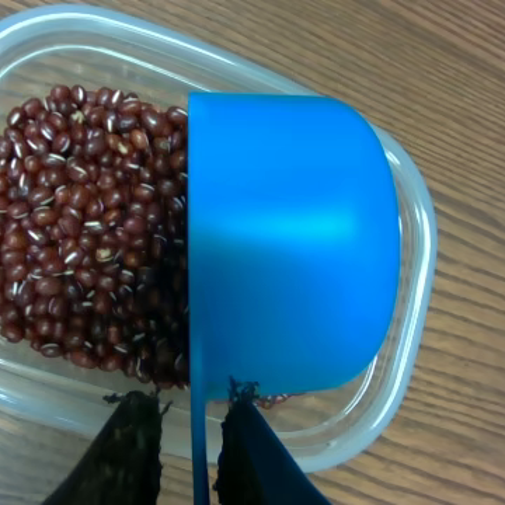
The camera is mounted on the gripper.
Q: How far am I from the bowl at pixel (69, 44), measured at the fingertips?
(1) 2.0 inches
(2) 4.3 inches
A: (2) 4.3 inches
